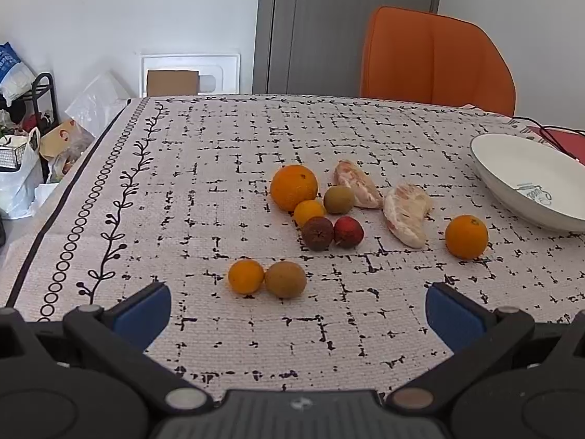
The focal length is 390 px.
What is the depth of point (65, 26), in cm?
145.0
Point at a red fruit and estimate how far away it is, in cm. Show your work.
Location: (349, 232)
Edge pixels: (348, 216), (348, 248)
Size in the image = 248 - 216 = 32 px
True size: about 2.5 cm
Distance from the camera = focal length * true size / size in the image = 390 * 2.5 / 32 = 30.5 cm
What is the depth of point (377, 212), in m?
0.355
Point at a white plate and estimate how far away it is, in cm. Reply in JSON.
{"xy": [536, 181], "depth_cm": 44.1}
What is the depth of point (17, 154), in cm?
127.1
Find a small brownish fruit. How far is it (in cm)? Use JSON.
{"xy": [340, 199], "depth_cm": 33.9}
